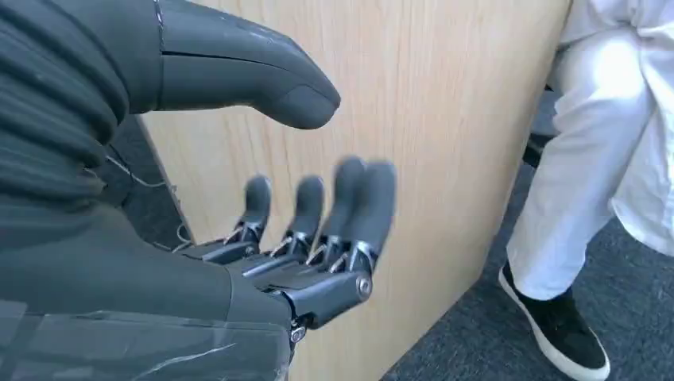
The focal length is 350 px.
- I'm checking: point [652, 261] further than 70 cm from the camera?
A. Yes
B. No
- A
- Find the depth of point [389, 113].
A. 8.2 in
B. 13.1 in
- B
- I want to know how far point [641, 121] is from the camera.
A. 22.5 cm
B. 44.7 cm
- B
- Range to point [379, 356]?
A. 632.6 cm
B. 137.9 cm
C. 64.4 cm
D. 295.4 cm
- C
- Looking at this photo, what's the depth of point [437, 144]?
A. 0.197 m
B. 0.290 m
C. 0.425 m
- C
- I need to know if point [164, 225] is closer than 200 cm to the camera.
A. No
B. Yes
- B
